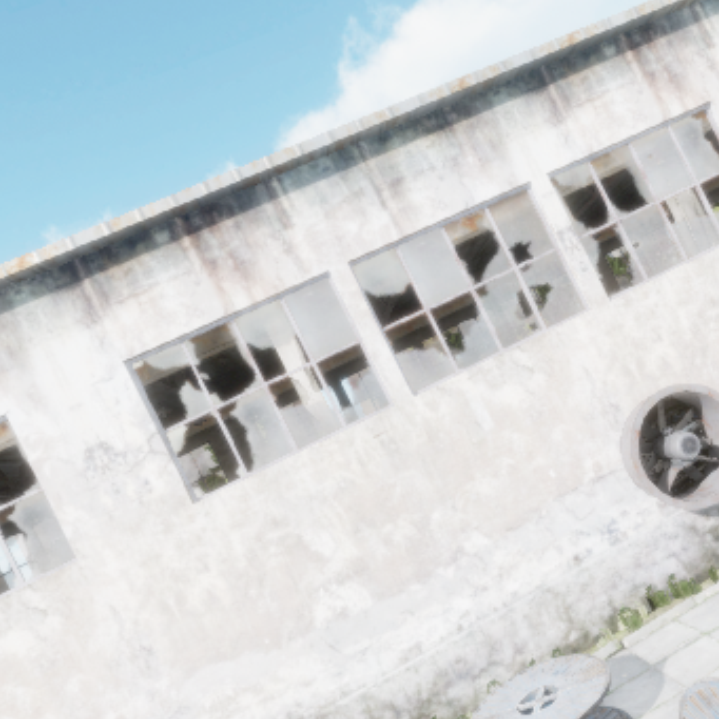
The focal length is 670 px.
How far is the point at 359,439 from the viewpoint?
11661mm

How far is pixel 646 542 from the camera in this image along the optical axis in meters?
11.6

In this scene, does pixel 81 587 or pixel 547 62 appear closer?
pixel 81 587

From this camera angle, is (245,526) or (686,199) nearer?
(245,526)

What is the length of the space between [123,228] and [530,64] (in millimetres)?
7712

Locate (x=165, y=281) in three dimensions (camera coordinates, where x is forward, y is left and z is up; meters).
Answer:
(11.94, 3.21, 1.27)

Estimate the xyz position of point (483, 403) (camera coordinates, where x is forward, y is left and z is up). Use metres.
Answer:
(11.83, -2.25, -0.81)

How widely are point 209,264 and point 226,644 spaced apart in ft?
20.9

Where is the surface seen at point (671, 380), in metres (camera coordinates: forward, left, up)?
(12.01, -5.83, -0.41)

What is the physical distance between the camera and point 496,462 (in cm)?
1168

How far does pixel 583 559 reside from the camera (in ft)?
37.7

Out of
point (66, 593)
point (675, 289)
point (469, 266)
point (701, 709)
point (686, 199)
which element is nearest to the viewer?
point (701, 709)

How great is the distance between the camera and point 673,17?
42.9ft

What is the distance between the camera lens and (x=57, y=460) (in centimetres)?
1144

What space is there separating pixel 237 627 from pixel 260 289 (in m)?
5.68

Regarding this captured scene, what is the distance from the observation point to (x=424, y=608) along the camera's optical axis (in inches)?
444

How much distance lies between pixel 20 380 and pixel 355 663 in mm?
7194

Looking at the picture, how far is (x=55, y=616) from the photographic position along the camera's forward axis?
36.4 feet

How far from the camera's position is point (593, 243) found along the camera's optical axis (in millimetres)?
28419

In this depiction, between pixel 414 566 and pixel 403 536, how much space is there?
21.2 inches

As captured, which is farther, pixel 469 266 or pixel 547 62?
pixel 469 266

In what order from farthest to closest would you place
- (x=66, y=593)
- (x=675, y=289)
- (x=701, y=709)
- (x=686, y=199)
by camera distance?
(x=686, y=199) > (x=675, y=289) > (x=66, y=593) > (x=701, y=709)

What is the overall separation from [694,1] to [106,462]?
13.8 metres
